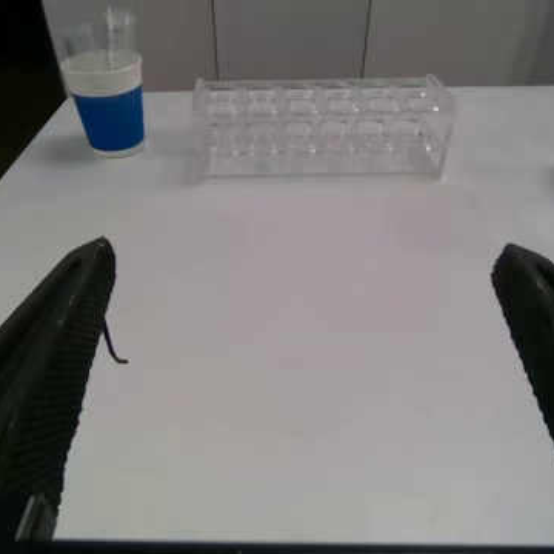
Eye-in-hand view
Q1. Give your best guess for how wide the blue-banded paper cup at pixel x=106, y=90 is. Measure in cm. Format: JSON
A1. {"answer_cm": 6.3}

